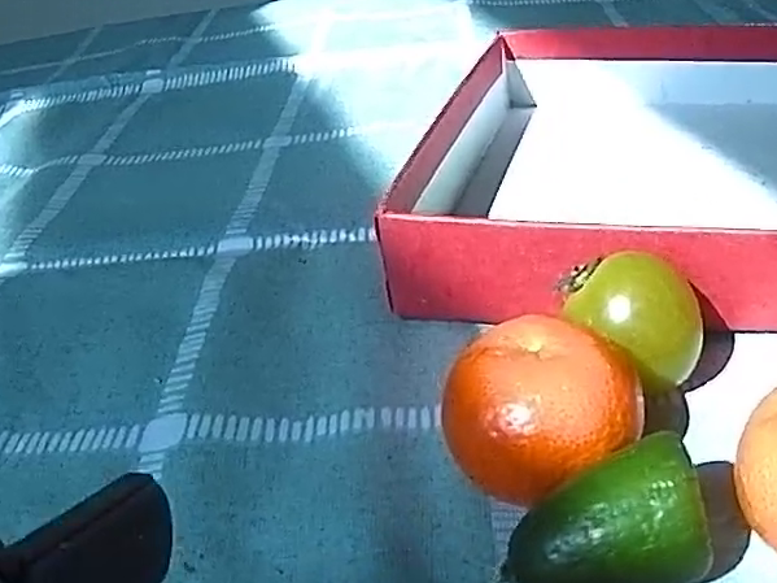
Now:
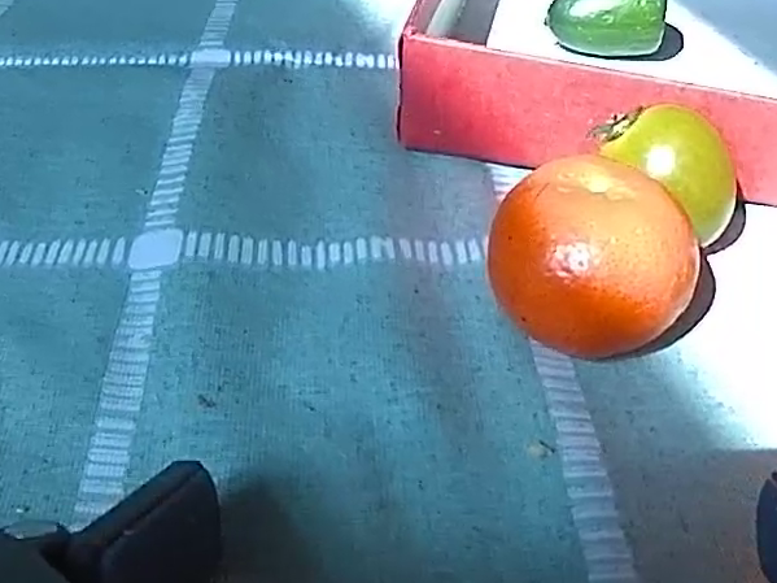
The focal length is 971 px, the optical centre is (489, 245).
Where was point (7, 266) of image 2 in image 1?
[37, 454]
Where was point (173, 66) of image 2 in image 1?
[200, 257]
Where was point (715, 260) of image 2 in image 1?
[692, 397]
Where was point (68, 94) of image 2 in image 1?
[103, 291]
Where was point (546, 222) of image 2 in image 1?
[479, 386]
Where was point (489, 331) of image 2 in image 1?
[451, 490]
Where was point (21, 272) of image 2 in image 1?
[47, 459]
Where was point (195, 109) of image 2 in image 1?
[212, 298]
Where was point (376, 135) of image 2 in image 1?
[374, 308]
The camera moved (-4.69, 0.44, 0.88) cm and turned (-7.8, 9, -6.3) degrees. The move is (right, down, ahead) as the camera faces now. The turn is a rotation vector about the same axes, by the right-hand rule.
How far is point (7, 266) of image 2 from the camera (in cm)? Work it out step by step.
In image 1: (37, 454)
Lens distortion: too large to triangulate
Estimated depth ≈ 20.8 cm
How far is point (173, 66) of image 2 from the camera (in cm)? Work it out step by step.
In image 1: (200, 257)
Lens distortion: too large to triangulate
Estimated depth ≈ 29.7 cm
